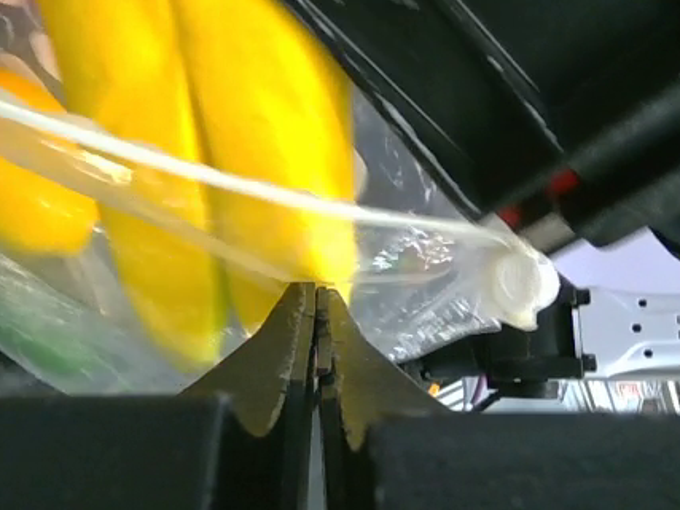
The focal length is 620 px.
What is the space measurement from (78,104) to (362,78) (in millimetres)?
67

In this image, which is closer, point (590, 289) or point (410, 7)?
point (410, 7)

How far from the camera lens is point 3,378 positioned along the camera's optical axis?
281 millimetres

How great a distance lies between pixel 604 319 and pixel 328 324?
1.236 ft

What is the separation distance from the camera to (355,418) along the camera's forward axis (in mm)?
77

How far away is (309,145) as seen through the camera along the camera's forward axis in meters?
0.137

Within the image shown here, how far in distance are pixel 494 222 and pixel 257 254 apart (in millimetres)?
57

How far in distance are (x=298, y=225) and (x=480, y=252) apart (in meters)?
0.047

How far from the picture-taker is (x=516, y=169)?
0.130 meters

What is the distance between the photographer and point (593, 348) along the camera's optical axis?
445 millimetres

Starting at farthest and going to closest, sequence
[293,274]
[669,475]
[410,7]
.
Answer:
1. [293,274]
2. [410,7]
3. [669,475]

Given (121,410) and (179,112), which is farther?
(179,112)

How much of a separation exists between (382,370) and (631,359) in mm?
393

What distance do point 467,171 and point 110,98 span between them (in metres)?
0.082

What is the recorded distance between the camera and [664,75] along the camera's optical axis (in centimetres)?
11.3

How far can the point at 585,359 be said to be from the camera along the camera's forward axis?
444 millimetres

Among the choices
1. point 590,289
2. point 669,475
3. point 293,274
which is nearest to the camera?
point 669,475

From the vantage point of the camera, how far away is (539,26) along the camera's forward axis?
0.118 m

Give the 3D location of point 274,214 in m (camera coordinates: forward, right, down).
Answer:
(0.143, -0.015, -0.009)

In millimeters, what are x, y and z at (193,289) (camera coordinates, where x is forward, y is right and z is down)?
(163, -39, 9)

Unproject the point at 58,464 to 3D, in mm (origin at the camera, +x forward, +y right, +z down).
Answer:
(33, -15, 11)

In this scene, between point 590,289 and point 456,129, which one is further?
point 590,289

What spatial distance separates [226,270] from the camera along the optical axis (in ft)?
0.515
